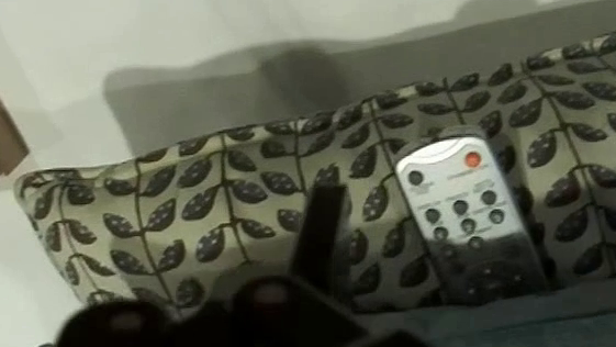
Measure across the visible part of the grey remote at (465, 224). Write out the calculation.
Real size ≈ 4.7 cm
Endpoints: (425, 240), (517, 204)
Size in the image = √((517 − 425)² + (240 − 204)²) = 99 px
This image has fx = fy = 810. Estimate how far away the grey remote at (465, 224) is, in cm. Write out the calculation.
Distance from the camera = focal length × real size ÷ size in the image = 810 × 4.7 ÷ 99 = 38.5 cm
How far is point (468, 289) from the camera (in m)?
0.390
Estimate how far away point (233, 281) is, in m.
0.402
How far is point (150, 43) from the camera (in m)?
0.500
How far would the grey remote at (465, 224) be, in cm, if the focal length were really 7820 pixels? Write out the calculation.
Distance from the camera = focal length × real size ÷ size in the image = 7820 × 4.7 ÷ 99 = 371.3 cm
